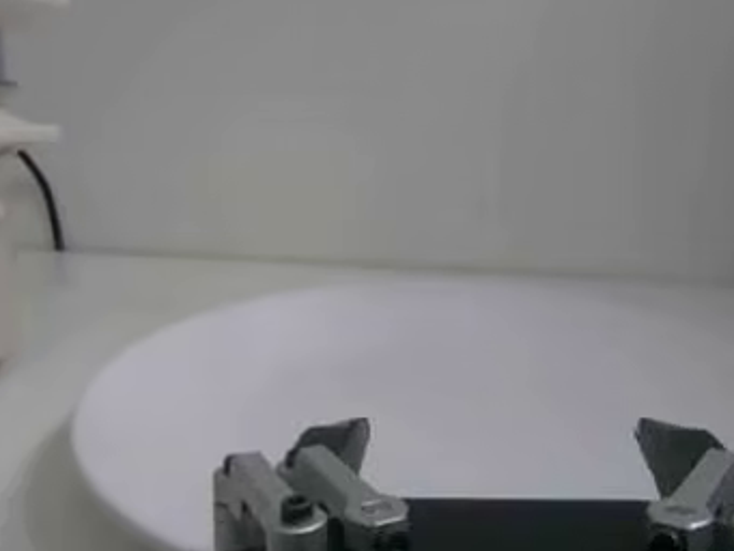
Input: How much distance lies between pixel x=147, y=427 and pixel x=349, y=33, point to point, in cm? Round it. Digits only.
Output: 40
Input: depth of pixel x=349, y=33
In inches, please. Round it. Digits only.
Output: 24
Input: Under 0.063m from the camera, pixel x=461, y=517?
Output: No.
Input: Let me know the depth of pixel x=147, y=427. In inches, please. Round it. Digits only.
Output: 12
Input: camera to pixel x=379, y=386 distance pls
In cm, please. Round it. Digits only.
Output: 38
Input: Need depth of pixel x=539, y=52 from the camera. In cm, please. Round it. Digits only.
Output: 58
